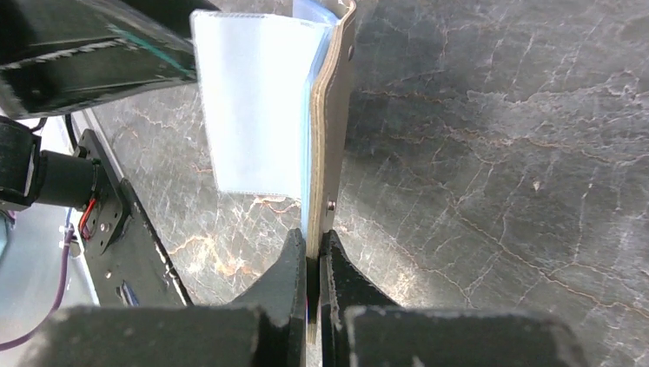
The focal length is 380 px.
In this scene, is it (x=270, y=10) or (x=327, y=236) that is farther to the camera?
(x=270, y=10)

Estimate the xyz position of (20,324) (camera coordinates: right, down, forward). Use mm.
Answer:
(-463, 214, 554)

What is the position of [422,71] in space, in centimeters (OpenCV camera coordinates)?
(5.7, -6.5, 22.2)

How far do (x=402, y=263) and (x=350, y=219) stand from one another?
4.3 centimetres

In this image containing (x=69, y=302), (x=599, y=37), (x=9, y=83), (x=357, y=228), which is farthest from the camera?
(x=69, y=302)

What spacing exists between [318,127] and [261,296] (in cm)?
4.4

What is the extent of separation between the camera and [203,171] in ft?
1.11

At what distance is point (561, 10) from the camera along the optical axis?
18.2cm

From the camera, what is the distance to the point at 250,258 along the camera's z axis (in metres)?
0.28

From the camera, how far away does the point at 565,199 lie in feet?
0.54

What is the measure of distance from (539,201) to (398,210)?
0.07 meters

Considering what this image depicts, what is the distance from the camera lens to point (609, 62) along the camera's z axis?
166mm

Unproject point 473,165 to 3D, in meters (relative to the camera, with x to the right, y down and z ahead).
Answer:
(0.076, -0.009, 0.193)

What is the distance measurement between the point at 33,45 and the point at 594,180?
24.2 cm

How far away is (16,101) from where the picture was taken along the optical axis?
0.15 metres

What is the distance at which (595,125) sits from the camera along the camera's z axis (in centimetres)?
16.4

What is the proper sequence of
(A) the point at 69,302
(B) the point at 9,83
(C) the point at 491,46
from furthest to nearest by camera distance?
(A) the point at 69,302
(C) the point at 491,46
(B) the point at 9,83

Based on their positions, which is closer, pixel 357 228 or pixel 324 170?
pixel 324 170

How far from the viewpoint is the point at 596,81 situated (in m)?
0.17

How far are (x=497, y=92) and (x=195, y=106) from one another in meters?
0.28

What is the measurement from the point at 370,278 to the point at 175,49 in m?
0.15

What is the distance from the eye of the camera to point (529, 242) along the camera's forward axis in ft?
0.56

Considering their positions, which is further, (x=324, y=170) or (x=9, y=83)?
(x=9, y=83)
